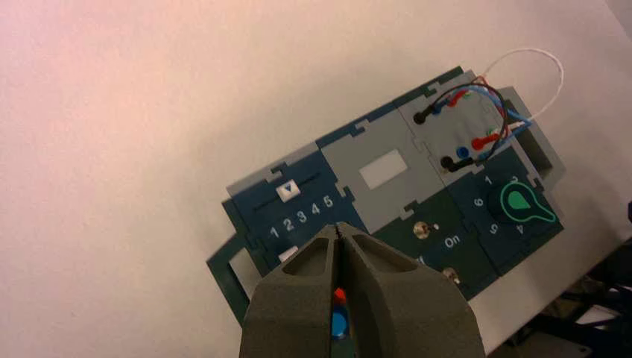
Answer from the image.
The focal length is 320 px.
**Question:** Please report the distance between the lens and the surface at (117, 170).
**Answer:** The surface at (117, 170) is at a depth of 37.7 cm.

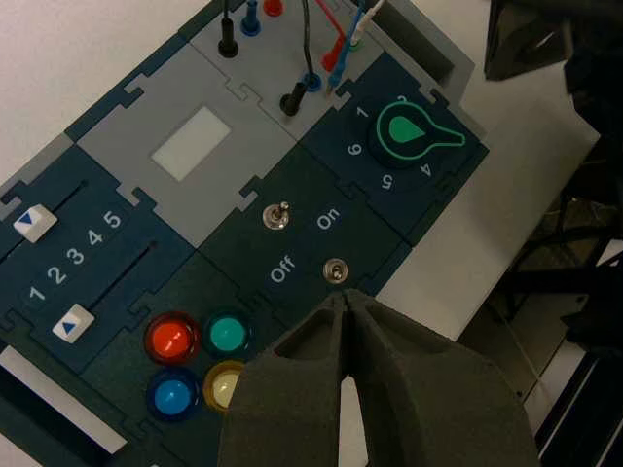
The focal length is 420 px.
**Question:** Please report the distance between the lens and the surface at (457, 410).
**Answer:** The surface at (457, 410) is at a depth of 7.0 cm.

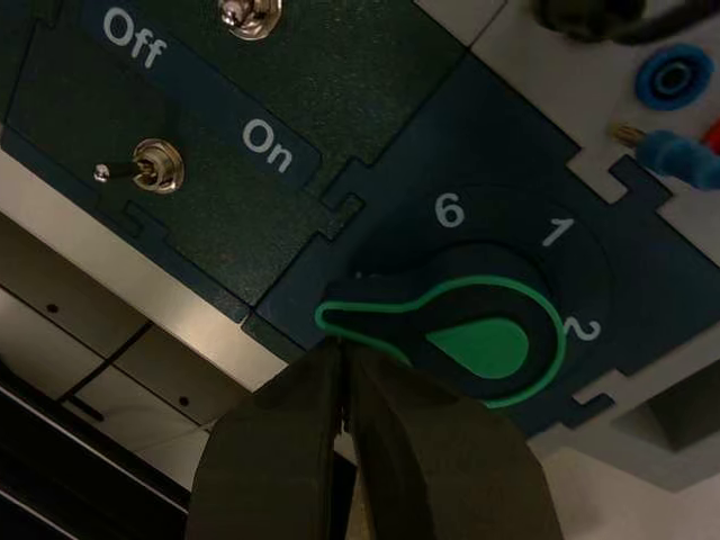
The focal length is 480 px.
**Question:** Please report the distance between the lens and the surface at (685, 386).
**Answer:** The surface at (685, 386) is at a depth of 17.0 cm.

